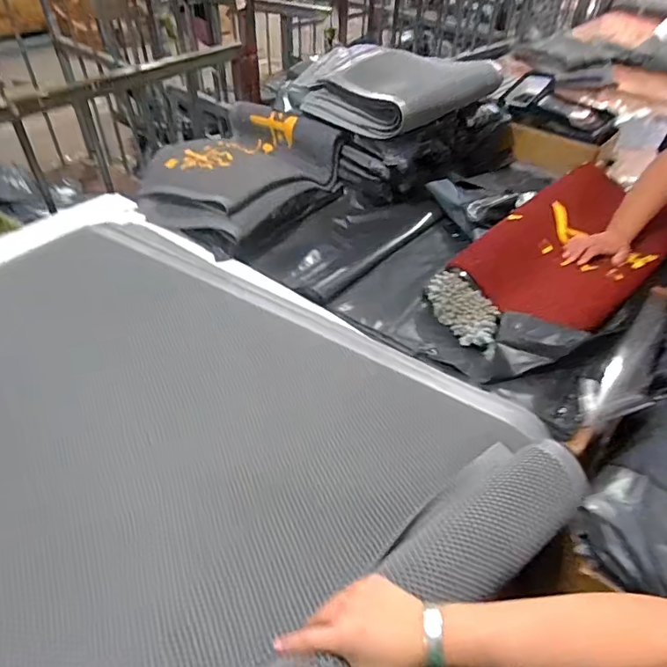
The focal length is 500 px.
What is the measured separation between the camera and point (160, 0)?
2.007 metres

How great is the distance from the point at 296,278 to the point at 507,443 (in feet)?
1.874

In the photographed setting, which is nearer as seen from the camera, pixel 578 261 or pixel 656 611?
pixel 656 611

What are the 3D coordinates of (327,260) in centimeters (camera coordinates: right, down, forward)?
(-1.3, -16.6, 115.3)

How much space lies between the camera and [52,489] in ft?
3.027

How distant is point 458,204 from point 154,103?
179.9 centimetres

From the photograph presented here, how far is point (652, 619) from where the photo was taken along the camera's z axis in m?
0.380

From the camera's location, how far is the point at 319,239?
48.36 inches

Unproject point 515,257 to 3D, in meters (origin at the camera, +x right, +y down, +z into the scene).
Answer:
(0.406, -0.170, 1.125)

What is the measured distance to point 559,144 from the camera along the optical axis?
144.0cm

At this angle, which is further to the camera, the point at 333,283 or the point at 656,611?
the point at 333,283

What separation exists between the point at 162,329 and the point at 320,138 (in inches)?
27.15

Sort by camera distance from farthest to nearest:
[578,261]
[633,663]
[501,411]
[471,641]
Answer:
[578,261]
[501,411]
[471,641]
[633,663]

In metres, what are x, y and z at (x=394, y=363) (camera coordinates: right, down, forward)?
(0.104, 0.052, 0.859)

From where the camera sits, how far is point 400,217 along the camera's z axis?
1280 mm

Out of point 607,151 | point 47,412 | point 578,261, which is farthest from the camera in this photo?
point 607,151

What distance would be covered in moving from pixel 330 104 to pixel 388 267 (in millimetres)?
526

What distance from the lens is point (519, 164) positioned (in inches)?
59.66

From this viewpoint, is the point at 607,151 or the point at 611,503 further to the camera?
the point at 607,151

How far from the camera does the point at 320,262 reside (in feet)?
3.775

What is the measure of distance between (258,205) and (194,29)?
1.309 metres

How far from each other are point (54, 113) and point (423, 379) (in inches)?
94.63

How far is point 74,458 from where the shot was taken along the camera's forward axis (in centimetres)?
96.5
